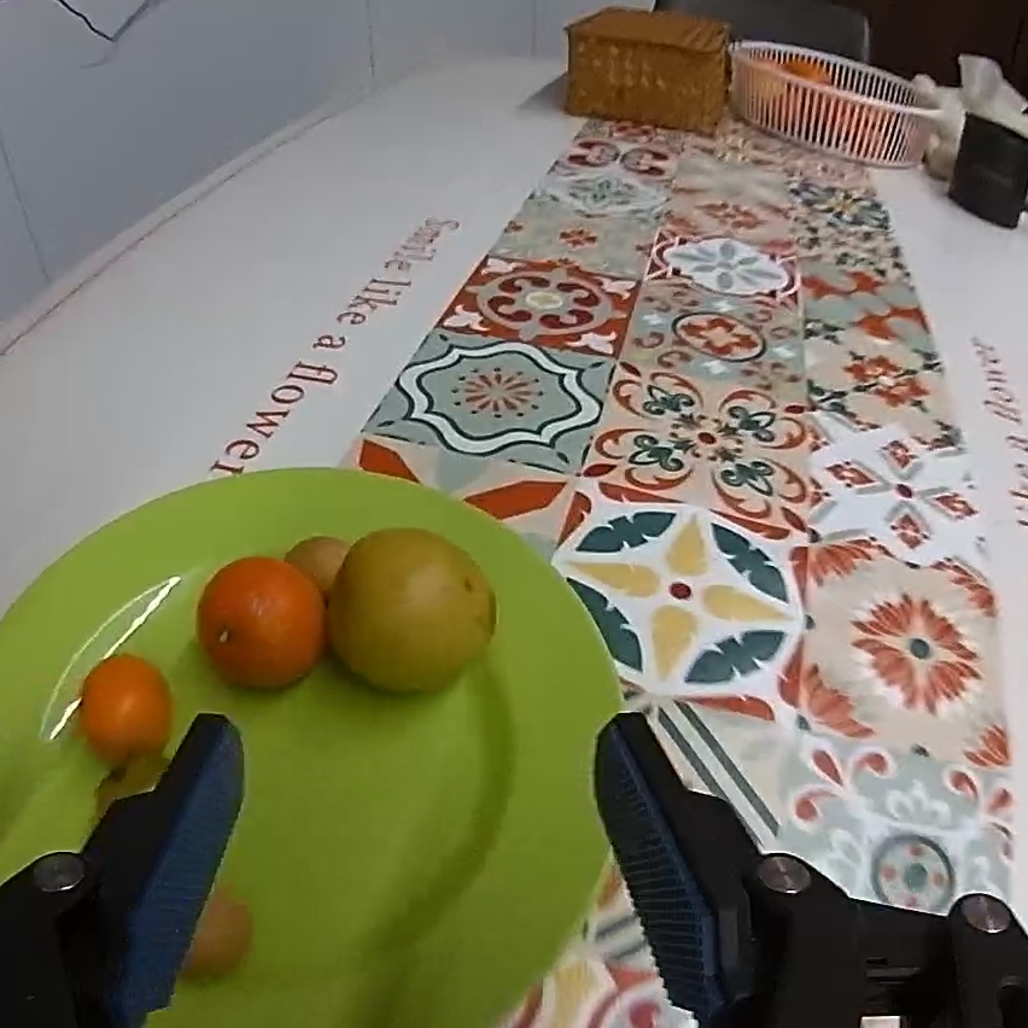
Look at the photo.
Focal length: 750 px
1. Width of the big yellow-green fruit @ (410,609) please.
Looks like 4.7 cm.
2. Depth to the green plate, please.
Around 19.6 cm.
